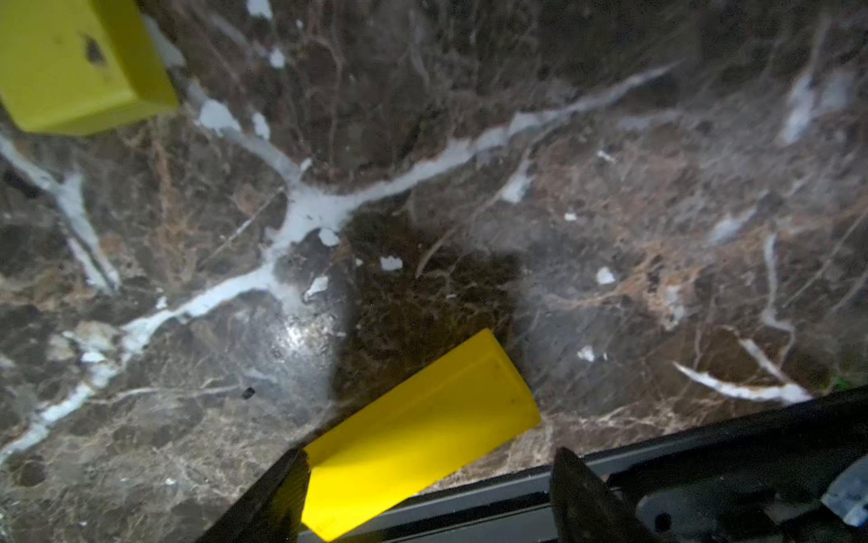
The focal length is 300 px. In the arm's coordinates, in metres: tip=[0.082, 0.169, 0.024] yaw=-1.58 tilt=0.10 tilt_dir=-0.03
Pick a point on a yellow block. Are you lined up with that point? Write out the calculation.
Yellow block: at (462, 406)
Where the gripper would land: (431, 442)
Gap right in the image ≈ 0.009 m
Gap up in the image ≈ 0.014 m
Image right, in the arm's axes = (cos(yaw), sin(yaw)) = (cos(-1.58), sin(-1.58)) = (-0.009, -1.000)
Image up, in the arm's axes = (-sin(yaw), cos(yaw)) = (1.000, -0.009)
Move = gap right · image right + gap up · image up = 0.009 · (-0.009, -1.000) + 0.014 · (1.000, -0.009) = (0.014, -0.009) m
Target = tip + move = (0.082, 0.169) + (0.014, -0.009) = (0.096, 0.160) m
Distance to move = √(0.014² + (-0.009)²) = 0.017 m
Lined up (within 0.02 m)? 0.017 < 0.02, so yes
